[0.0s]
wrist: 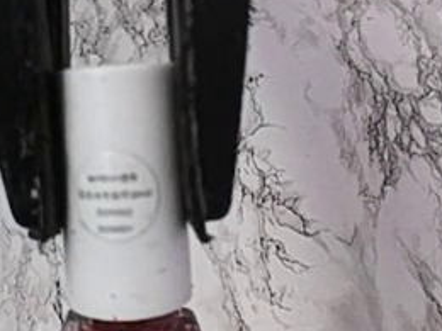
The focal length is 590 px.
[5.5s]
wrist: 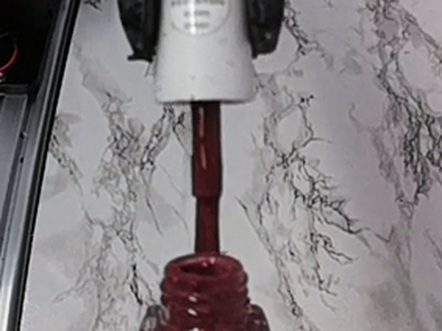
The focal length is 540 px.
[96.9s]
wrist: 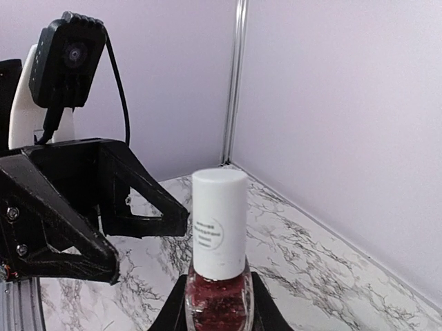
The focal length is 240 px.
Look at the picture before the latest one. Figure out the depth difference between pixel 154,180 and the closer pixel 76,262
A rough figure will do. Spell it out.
five centimetres
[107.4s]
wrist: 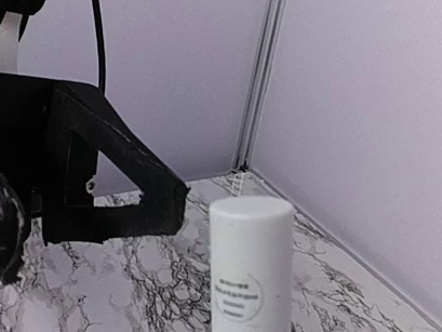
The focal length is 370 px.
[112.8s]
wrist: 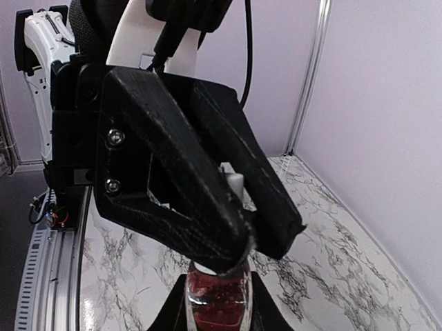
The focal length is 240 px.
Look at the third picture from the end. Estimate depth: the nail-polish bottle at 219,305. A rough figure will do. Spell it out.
six centimetres
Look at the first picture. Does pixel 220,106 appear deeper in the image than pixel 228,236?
no
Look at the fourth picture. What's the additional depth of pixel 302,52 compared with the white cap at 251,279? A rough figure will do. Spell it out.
seventy-three centimetres
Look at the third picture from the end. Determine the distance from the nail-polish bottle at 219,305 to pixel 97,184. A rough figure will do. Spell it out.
thirteen centimetres
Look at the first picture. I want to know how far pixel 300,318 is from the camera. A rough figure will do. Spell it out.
thirty-four centimetres
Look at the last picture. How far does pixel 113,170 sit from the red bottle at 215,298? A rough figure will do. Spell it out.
six centimetres
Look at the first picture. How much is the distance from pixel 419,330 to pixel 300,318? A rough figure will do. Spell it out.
eight centimetres
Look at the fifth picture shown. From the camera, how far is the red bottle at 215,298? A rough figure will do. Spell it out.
seven centimetres
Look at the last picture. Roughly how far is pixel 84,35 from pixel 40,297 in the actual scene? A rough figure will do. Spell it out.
forty-five centimetres
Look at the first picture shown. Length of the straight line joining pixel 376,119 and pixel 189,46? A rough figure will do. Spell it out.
forty-one centimetres
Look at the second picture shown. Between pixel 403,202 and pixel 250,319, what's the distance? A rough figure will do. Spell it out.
thirty-seven centimetres
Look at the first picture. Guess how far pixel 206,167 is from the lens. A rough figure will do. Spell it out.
seven centimetres
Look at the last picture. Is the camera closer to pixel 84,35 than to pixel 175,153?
no
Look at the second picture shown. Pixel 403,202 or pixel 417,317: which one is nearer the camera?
pixel 417,317
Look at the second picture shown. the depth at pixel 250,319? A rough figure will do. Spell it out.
eight centimetres
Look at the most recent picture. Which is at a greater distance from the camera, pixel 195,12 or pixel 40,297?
pixel 40,297
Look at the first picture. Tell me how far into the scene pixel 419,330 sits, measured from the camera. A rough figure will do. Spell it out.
thirty-four centimetres
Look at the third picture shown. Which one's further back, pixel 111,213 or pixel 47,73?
pixel 111,213
